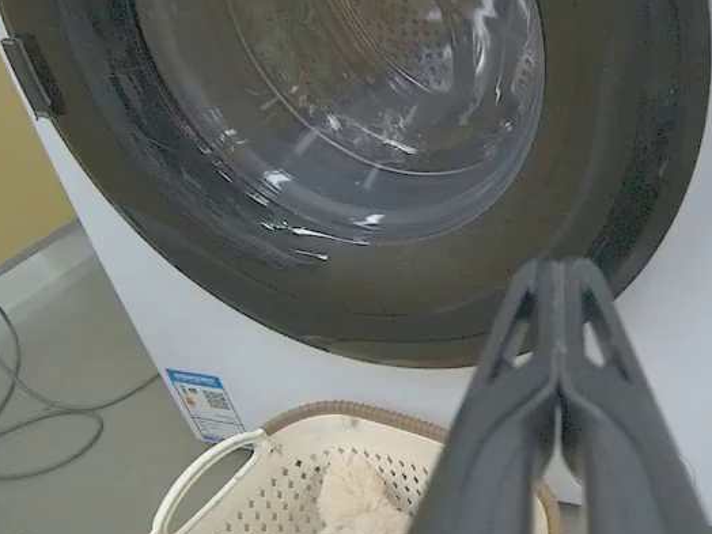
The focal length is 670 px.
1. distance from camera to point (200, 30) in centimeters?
54.4
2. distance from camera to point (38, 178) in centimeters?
128.7
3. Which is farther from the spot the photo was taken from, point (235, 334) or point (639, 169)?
point (235, 334)
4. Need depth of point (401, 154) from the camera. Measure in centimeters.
53.1
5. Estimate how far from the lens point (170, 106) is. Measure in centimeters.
56.1
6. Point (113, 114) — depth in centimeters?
55.9
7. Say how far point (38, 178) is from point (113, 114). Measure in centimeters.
80.5
